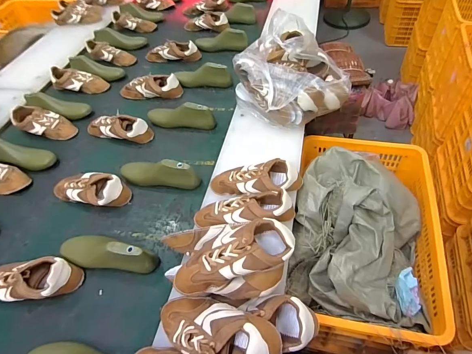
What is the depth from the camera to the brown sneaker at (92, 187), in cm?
84.3
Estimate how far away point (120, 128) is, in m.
0.965
